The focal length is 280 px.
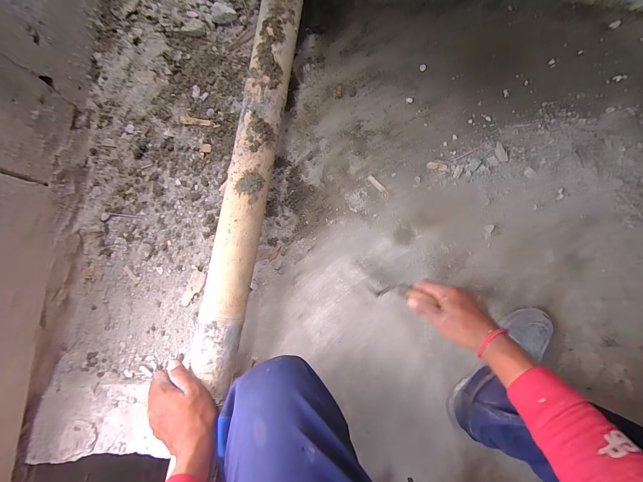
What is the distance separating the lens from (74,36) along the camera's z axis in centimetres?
46.9

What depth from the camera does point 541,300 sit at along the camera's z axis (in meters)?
0.59

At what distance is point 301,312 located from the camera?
22.30 inches

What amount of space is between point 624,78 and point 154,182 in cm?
104.2

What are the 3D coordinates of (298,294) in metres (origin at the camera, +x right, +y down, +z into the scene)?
(-0.047, 0.110, 0.567)

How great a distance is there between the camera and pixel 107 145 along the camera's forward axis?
0.54m

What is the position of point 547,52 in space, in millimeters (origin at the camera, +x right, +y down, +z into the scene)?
(492, -410, 604)

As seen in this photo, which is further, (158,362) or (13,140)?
(158,362)

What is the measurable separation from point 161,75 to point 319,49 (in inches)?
12.83

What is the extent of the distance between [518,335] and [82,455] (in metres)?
0.82

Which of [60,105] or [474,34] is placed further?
[474,34]

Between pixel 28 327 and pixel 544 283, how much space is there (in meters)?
0.96

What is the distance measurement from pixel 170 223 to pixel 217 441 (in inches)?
15.54

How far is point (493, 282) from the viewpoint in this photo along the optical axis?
1.901 ft

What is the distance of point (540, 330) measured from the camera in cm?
52.8

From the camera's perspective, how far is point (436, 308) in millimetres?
455

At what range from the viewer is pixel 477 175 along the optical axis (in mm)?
583

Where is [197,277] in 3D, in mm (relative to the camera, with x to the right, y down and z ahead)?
(-248, 73, 556)

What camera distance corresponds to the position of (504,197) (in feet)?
1.92

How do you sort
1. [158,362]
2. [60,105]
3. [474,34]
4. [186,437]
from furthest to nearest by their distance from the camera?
[474,34] > [158,362] > [60,105] > [186,437]

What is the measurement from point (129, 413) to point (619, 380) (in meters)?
0.97

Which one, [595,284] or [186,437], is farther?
[595,284]

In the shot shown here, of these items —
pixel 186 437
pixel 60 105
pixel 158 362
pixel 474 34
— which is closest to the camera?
pixel 186 437
